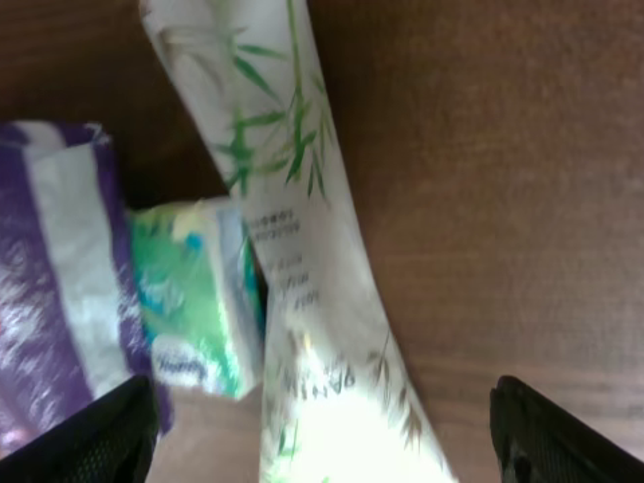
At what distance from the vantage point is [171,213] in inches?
6.10

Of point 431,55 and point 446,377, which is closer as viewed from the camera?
point 431,55

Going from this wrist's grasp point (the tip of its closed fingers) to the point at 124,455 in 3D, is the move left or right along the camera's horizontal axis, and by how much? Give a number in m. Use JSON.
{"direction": "left", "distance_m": 0.037}

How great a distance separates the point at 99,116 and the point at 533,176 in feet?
0.59

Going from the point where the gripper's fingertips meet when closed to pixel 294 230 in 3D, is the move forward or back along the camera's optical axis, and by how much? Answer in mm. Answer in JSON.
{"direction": "forward", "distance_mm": 25}

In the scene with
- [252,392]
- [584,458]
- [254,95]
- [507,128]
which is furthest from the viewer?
[252,392]

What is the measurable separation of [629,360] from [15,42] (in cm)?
28.3

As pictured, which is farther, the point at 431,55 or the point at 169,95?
the point at 169,95

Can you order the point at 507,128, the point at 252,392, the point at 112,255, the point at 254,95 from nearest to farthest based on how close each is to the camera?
the point at 254,95 → the point at 507,128 → the point at 112,255 → the point at 252,392

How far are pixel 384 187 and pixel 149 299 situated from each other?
0.10m

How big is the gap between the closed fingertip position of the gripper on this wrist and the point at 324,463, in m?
0.06

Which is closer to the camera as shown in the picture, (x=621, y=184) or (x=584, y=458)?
(x=584, y=458)

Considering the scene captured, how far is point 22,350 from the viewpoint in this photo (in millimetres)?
144

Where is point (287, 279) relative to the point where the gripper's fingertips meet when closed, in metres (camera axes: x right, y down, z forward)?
(-0.009, -0.024, 0.024)

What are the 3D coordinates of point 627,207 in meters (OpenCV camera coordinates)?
(0.092, -0.010, 0.131)

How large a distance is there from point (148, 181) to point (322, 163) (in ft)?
0.33

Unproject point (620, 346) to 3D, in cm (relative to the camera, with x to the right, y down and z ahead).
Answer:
(9.7, 3.4, 14.1)

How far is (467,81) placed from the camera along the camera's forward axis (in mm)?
138

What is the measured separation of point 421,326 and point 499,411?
7.3cm

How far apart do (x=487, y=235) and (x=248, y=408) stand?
13.3 cm

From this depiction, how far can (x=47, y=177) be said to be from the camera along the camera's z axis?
14.2 centimetres

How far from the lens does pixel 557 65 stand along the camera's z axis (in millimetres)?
129

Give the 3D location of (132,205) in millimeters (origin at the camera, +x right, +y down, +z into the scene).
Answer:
(-87, -16, 198)

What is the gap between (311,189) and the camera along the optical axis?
4.89 inches

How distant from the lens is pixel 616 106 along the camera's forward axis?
4.96 inches

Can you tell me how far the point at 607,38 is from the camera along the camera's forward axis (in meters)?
0.12

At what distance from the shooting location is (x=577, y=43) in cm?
12.6
